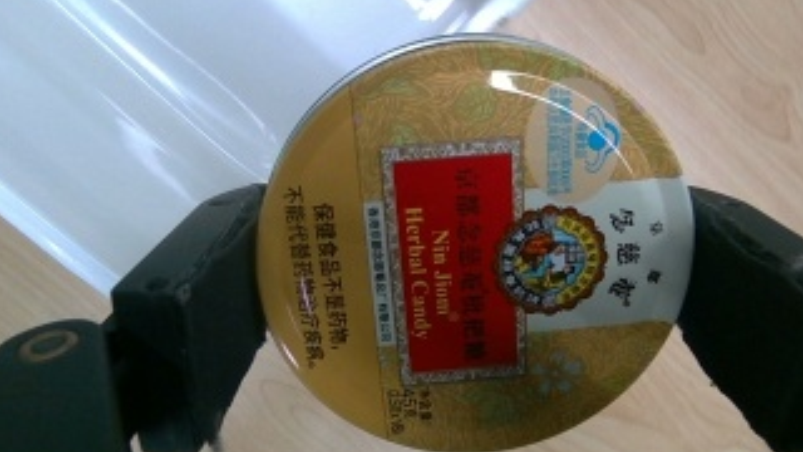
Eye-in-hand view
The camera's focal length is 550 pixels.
[request] How wide is the round gold candy tin at (478, 232) where the fingers would close on it? I need it in meters. A rough figure will do. Format: JSON
[reply] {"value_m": 0.07}
[request] How far away does the round gold candy tin at (478, 232) sit from the point where this was shot? I need it in meters. A rough figure will do. Format: JSON
[reply] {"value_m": 0.08}
